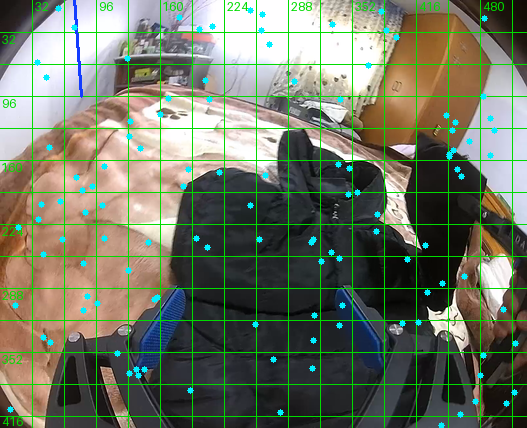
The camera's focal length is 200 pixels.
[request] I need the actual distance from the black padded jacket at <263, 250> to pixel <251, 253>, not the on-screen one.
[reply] 1.7 cm
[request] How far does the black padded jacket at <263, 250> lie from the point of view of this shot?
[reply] 22.9 cm
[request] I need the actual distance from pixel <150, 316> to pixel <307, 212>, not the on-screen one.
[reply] 22.9 cm
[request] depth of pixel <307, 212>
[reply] 26.7 cm
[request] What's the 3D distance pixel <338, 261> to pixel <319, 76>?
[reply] 183.4 cm
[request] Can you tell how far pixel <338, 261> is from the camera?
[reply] 25.2 cm
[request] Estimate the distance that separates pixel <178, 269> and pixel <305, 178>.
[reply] 29.5 cm
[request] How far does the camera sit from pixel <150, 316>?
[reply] 8.1 cm
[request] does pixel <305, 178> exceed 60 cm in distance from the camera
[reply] No
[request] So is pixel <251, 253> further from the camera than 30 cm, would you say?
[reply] No
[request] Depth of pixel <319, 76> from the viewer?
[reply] 135.6 cm
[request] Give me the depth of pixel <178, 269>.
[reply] 20.0 cm
